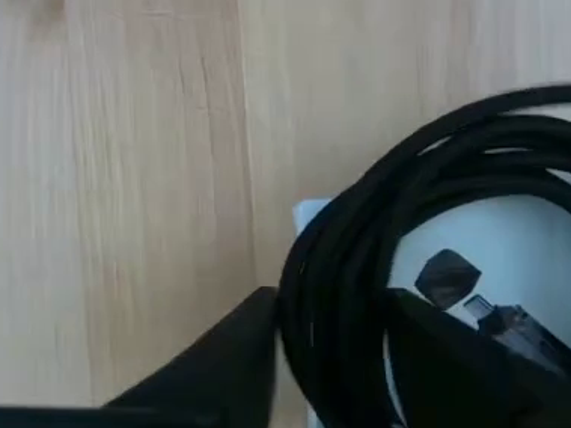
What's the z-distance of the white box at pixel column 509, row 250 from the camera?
4.6 in

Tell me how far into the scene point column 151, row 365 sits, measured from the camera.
5.1 in

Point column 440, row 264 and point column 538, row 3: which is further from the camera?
point column 538, row 3

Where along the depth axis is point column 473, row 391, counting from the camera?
2.6 in

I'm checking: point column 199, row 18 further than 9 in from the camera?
no

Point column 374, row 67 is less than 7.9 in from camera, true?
yes

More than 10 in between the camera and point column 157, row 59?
no

